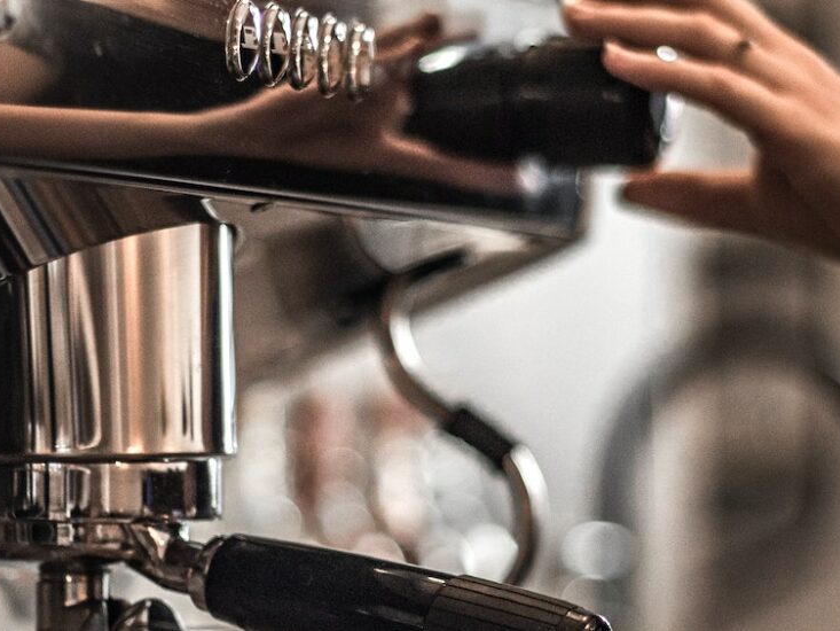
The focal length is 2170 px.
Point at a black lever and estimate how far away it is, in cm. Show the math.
Pixel: (534, 104)
Opposite edges: (414, 92), (662, 121)
Apparent span = √((662 − 414)² + (121 − 92)²) = 250 px
True span ≈ 8.5 cm
Distance from the camera = focal length × true span / apparent span = 2170 × 8.5 / 250 = 73.8 cm
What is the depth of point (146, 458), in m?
0.663
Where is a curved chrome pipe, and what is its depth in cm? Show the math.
Pixel: (462, 415)
Opposite edges: (386, 283), (536, 554)
Apparent span = √((536 − 386)² + (554 − 283)²) = 310 px
True span ≈ 11.8 cm
Distance from the camera = focal length × true span / apparent span = 2170 × 11.8 / 310 = 82.6 cm
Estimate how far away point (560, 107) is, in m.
0.735
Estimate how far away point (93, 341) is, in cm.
66.0
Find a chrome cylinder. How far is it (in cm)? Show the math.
Pixel: (134, 349)
Opposite edges: (81, 459), (188, 226)
Apparent span = √((188 − 81)² + (459 − 226)²) = 256 px
True span ≈ 7.8 cm
Distance from the camera = focal length × true span / apparent span = 2170 × 7.8 / 256 = 66.1 cm
